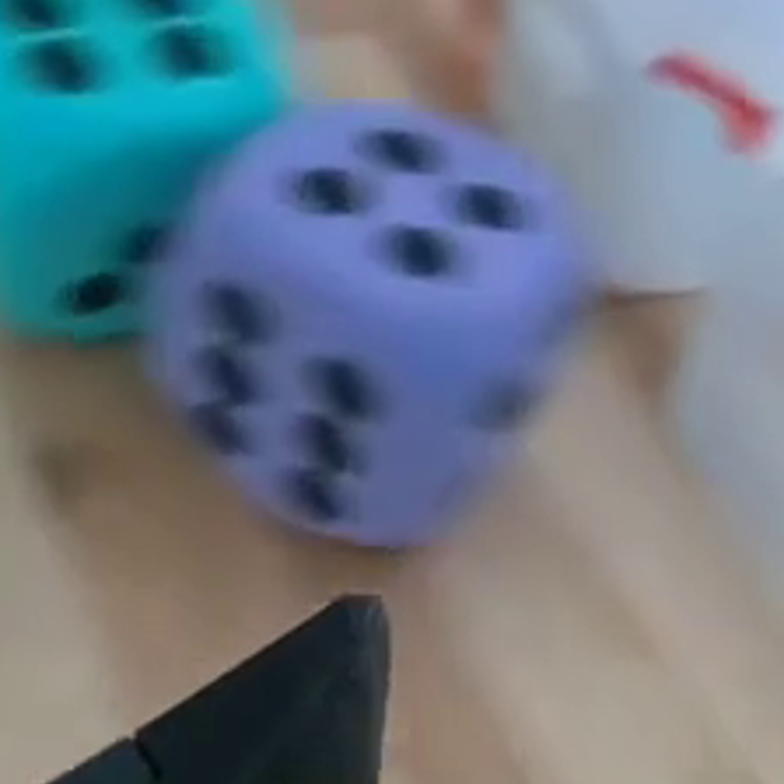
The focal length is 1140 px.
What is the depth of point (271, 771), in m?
0.072
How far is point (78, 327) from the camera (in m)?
0.293
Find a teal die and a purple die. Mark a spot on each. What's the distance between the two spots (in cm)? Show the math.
Teal die: pixel (89, 26), depth ≈ 26.3 cm
Purple die: pixel (369, 285), depth ≈ 22.7 cm
Offset across the image ≈ 9.6 cm
Depth offset = 26.3 − 22.7 = 3.6 cm
Total distance = √(offset across the image² + depth offset²) = √(9.6² + 3.6²) = 10.3 cm
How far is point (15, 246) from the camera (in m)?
0.265
